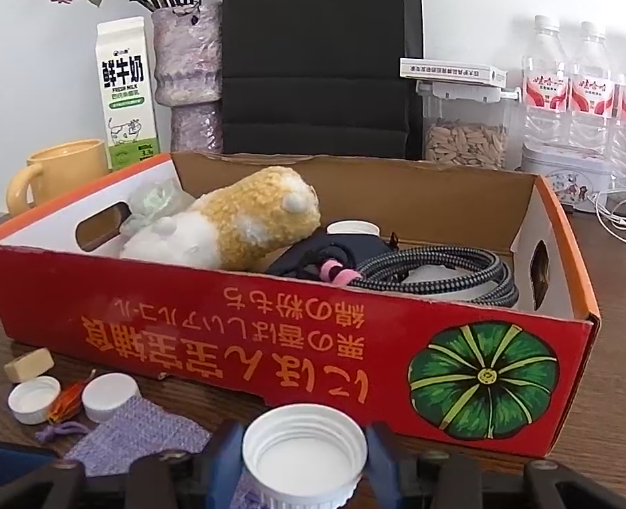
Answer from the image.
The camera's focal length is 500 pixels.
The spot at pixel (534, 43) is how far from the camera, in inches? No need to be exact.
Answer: 22 inches
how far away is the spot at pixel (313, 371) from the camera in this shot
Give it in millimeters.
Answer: 204 millimeters
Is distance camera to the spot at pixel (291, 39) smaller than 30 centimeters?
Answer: No
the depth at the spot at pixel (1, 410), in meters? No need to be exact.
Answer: 0.22 meters
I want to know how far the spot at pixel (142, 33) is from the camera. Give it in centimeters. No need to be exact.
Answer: 63 centimeters
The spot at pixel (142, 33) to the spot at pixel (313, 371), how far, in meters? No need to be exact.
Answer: 0.61 meters
